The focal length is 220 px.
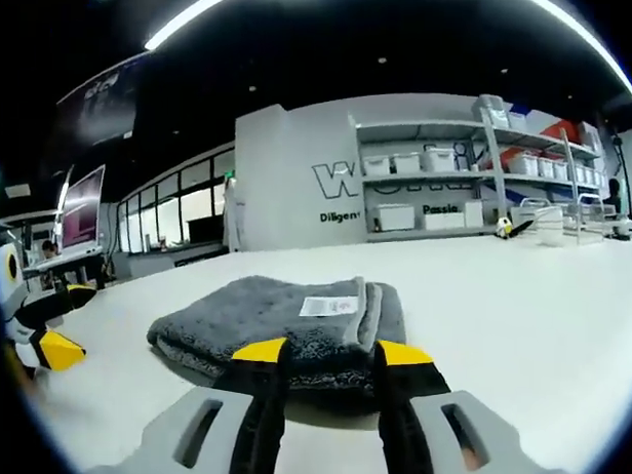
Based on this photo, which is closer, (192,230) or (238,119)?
(238,119)

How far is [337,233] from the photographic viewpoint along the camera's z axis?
2703mm

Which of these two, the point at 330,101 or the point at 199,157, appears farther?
the point at 199,157

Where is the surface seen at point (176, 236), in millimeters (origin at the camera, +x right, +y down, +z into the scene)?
(-3154, -34, 4219)

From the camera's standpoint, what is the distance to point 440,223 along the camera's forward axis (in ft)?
6.447

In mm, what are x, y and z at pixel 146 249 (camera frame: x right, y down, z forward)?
(-2453, 161, 2432)

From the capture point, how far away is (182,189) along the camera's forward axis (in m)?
4.084

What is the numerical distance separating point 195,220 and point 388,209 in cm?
357.8

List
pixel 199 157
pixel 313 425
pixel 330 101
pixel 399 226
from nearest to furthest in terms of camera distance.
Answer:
pixel 313 425 → pixel 399 226 → pixel 330 101 → pixel 199 157

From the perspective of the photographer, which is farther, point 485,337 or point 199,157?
point 199,157

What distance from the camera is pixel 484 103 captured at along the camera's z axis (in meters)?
1.556

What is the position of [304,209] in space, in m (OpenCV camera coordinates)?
(-0.151, -0.347, 2.776)

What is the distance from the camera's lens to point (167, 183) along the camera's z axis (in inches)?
165.74

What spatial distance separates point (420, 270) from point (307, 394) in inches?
14.93

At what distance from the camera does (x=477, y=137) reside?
1999mm

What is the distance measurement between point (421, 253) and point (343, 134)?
8.029 ft

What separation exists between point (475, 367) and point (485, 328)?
6.9cm

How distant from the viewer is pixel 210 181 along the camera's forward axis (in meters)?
3.835

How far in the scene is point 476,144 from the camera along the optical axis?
2099mm

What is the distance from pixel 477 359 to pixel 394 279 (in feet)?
0.889

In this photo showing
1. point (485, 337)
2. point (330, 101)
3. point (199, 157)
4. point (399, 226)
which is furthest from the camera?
point (199, 157)

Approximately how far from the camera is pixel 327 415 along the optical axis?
103 mm

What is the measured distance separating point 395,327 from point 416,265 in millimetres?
350
